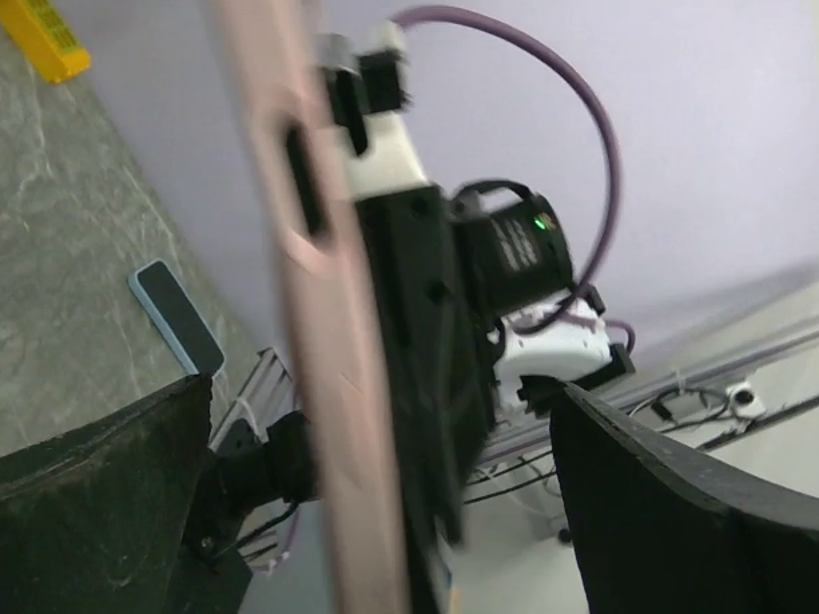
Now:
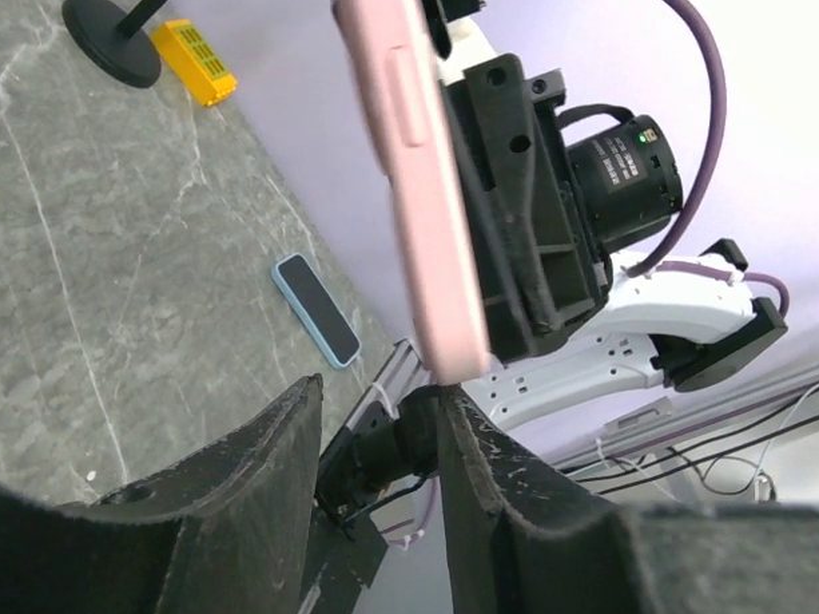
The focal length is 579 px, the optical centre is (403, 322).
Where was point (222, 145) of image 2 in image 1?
[72, 130]
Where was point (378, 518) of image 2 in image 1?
[244, 548]
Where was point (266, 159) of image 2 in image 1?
[123, 149]
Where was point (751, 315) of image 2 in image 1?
[608, 359]
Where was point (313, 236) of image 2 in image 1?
[175, 237]
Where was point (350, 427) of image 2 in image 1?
[214, 448]
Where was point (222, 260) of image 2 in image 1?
[71, 267]
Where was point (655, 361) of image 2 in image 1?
[520, 393]
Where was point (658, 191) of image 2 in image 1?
[552, 277]
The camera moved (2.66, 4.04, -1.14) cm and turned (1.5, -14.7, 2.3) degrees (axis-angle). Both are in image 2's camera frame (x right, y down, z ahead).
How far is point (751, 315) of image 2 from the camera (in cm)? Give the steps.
Same point in image 1: (608, 359)
Lens distortion: small
Corrected for the turn = (608, 359) rotated by (-1.5, 14.7, -2.3) degrees = (799, 368)
Parallax in y = 368 - 315 = 53 px
Pixels from centre = 368 - 322 = 46 px
Depth = (focal length * move down - pixels from centre * move ahead) / parallax = (579 * 4.04 - 46 * (-1.14)) / 53 = (2339.16 - (-52.44)) / 53 = 2391.6 / 53 = 45.1 cm
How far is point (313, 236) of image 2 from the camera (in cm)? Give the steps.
Same point in image 1: (175, 237)
Lens distortion: small
Corrected for the turn = (175, 237) rotated by (-1.5, 14.7, -2.3) degrees = (332, 263)
Parallax in y = 263 - 236 = 27 px
Pixels from centre = 263 - 322 = -59 px
Depth = (focal length * move down - pixels from centre * move ahead) / parallax = (579 * 4.04 - (-59) * (-1.14)) / 27 = (2339.16 - 67.26) / 27 = 2271.9 / 27 = 84.1 cm
